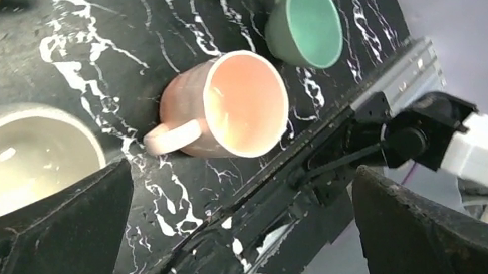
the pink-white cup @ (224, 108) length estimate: 11.4 centimeters
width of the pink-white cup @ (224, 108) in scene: 7.8 centimeters
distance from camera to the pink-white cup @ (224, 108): 38.4 centimeters
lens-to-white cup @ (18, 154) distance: 29.4 centimeters
